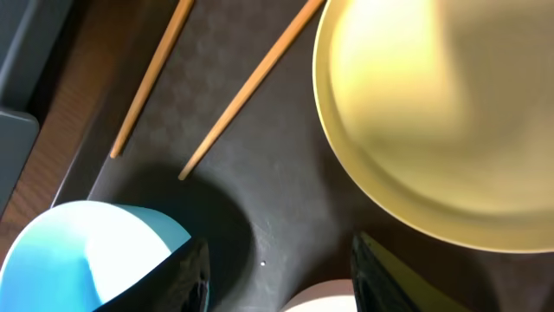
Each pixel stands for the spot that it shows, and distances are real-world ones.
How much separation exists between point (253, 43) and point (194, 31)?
4.2cm

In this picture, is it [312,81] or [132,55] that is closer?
[312,81]

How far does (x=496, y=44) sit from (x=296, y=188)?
13.8cm

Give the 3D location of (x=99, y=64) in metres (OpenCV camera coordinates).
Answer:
(-0.128, -0.066, 0.203)

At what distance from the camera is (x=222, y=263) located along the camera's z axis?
0.592ft

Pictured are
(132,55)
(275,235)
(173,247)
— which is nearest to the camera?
(173,247)

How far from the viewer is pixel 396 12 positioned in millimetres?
163

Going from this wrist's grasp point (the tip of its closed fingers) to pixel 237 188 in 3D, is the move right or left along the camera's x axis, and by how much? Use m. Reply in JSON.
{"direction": "left", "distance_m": 0.023}

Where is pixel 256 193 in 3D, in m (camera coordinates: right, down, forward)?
(-0.011, 0.025, 0.177)

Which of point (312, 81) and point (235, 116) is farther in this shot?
point (235, 116)

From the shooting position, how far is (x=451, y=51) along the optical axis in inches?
6.22

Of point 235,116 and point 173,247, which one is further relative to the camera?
point 235,116

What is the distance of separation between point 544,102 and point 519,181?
44 millimetres

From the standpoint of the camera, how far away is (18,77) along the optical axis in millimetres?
186

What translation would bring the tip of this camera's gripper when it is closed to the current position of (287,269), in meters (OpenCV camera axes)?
(0.008, 0.036, 0.078)

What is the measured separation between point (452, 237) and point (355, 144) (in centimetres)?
6.9

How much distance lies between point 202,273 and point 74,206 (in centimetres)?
10.2

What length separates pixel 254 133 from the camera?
0.179 m

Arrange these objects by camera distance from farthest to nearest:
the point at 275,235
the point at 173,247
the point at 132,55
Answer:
1. the point at 132,55
2. the point at 275,235
3. the point at 173,247

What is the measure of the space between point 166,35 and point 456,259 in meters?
0.227

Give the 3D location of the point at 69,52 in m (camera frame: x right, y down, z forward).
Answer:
(-0.153, -0.077, 0.208)

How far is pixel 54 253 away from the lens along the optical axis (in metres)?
0.174

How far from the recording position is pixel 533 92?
0.490 feet

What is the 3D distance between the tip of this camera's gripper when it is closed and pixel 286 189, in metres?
0.081

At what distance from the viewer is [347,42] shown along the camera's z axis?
166mm

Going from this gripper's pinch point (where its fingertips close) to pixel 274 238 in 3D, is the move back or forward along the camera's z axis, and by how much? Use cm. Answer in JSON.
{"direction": "forward", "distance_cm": 8.0}

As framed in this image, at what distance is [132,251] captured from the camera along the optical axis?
0.187m
